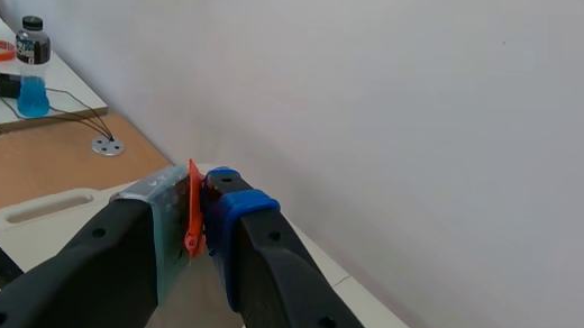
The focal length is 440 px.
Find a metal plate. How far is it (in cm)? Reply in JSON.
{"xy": [102, 145], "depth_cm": 100.2}
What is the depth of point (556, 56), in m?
0.465
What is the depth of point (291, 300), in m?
0.070
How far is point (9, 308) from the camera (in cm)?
6.5
